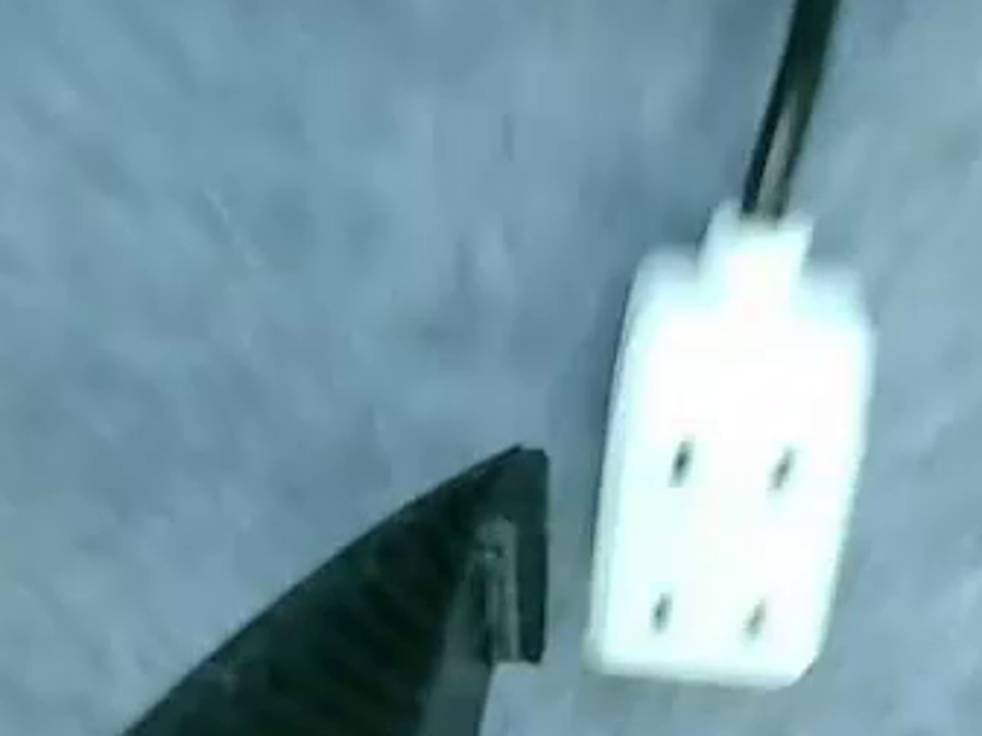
the white plug near (x=746, y=354) distance to camera ... 0.156 m.
true width of the white plug near (x=746, y=354) ... 0.031 m.
